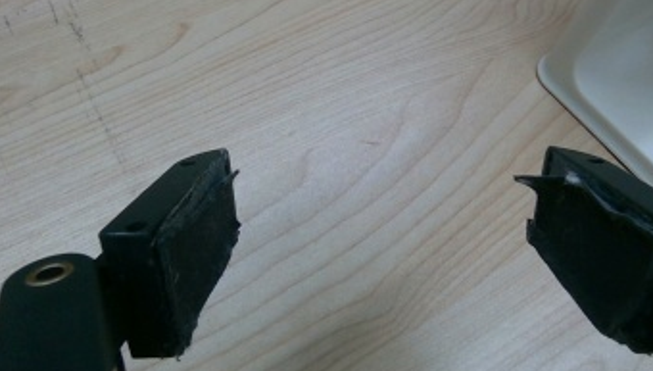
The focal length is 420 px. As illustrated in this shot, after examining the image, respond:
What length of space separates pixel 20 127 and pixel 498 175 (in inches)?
8.30

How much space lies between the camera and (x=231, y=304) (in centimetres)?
15.8

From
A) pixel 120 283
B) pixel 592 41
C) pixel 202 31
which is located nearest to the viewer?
pixel 120 283

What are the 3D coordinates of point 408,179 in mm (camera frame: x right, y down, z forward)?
(36, -3, 182)

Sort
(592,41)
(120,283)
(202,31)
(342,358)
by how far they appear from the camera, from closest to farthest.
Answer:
(120,283), (342,358), (592,41), (202,31)

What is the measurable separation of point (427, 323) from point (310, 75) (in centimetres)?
12.6

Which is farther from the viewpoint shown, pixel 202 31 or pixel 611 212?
pixel 202 31

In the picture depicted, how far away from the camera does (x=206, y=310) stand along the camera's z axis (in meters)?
0.157

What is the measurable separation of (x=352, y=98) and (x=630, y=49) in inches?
5.55

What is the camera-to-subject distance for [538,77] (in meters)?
0.207

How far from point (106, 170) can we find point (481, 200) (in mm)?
160

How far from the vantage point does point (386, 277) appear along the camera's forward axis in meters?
0.163

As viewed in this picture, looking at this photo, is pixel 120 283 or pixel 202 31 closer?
pixel 120 283

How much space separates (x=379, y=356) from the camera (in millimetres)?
150

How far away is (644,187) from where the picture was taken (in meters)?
0.078

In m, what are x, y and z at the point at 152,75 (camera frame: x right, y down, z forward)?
(-0.082, -0.052, 0.203)

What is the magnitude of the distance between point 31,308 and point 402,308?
0.121 meters

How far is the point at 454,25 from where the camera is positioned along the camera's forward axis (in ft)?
0.734

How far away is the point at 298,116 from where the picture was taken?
0.195 meters

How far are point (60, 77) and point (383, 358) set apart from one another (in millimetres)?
189

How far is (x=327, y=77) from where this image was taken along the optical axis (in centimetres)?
20.6

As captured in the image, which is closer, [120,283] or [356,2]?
[120,283]

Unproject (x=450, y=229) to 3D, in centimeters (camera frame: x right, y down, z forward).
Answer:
(5.2, 1.9, 17.2)
